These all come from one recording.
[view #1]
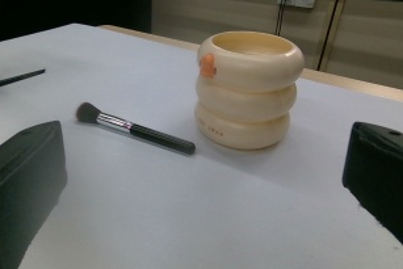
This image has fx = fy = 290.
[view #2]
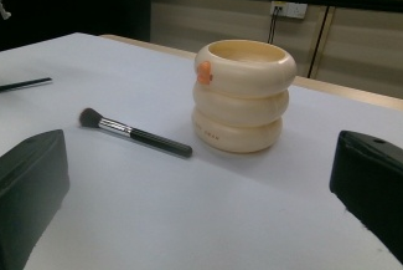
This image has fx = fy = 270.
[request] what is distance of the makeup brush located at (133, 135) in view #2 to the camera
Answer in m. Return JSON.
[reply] {"result_m": 0.301}
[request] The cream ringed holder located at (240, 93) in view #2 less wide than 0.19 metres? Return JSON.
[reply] {"result": true}
